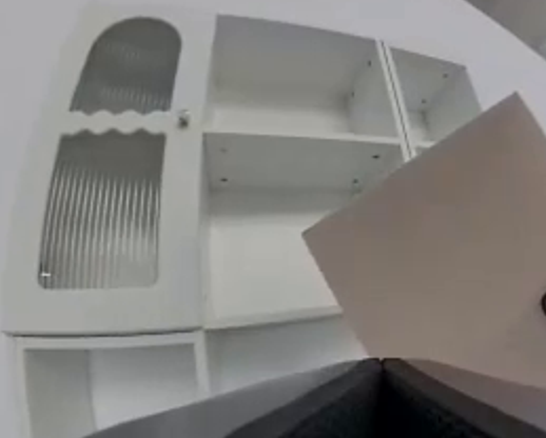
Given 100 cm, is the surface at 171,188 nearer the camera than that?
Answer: yes
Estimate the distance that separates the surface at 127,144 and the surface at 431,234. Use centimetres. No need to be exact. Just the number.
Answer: 47
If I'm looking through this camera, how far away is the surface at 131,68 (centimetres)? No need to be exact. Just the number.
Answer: 62
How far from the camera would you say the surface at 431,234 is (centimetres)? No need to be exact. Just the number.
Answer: 23
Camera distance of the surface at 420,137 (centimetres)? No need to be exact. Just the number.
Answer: 89
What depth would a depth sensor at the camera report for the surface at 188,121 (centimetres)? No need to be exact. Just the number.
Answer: 52
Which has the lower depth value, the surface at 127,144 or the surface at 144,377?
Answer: surface at 127,144
